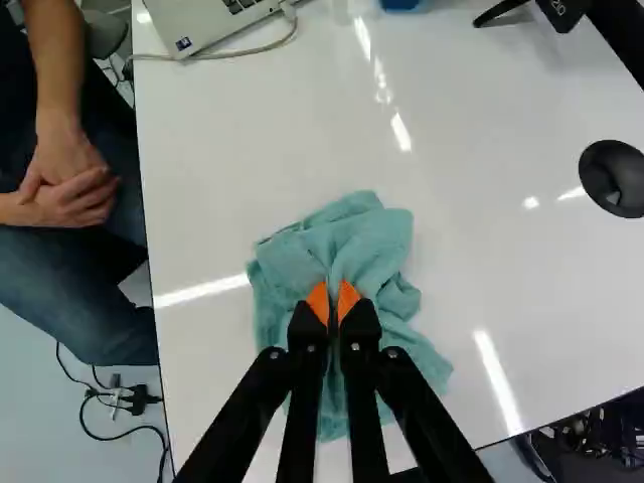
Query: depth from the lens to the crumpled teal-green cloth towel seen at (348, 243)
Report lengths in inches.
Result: About 7.8 in from the camera.
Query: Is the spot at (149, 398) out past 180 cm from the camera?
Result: no
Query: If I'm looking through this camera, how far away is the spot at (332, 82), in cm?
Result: Maybe 29.1 cm.
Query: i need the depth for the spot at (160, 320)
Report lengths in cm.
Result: The spot at (160, 320) sits about 23.8 cm away.
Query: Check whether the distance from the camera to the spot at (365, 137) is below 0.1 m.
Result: no
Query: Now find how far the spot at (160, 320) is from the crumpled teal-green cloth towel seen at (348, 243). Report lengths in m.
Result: The distance is about 0.204 m.
